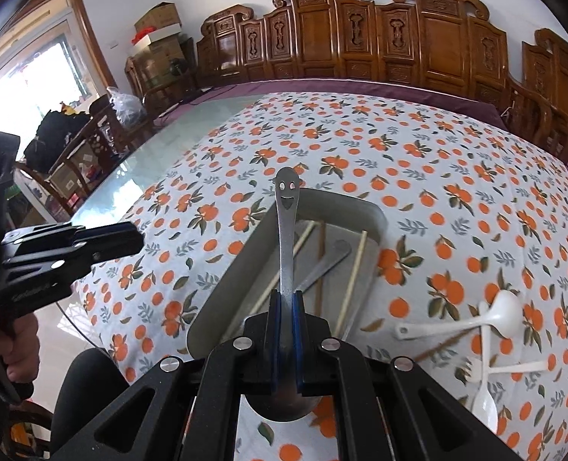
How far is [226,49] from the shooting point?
131.1 cm

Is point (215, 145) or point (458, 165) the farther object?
point (215, 145)

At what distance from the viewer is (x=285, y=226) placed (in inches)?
6.07

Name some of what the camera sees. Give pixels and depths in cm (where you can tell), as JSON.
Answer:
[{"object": "tray", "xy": [219, 300], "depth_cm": 20.4}, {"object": "brown chopstick", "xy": [439, 349], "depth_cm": 16.3}, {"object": "white plastic fork", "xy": [477, 368]}, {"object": "metal spoon", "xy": [286, 235], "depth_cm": 15.1}]

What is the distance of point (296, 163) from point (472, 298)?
1.084ft

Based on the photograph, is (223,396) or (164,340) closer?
(223,396)

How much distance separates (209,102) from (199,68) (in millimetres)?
1132

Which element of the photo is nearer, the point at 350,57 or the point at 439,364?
the point at 439,364

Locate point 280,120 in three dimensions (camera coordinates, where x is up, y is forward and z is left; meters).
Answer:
(0.270, 0.527, 0.008)

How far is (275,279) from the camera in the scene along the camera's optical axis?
0.25 metres

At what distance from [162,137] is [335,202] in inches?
28.68

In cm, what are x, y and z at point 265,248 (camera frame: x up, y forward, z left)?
(-2.1, 26.1, 2.0)

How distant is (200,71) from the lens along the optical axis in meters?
1.53

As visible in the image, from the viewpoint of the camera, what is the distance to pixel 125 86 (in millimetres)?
1441

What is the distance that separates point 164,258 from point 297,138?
13.03 inches

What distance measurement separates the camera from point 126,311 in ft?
0.88

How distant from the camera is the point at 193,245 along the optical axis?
1.042 ft

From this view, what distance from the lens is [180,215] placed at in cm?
37.1
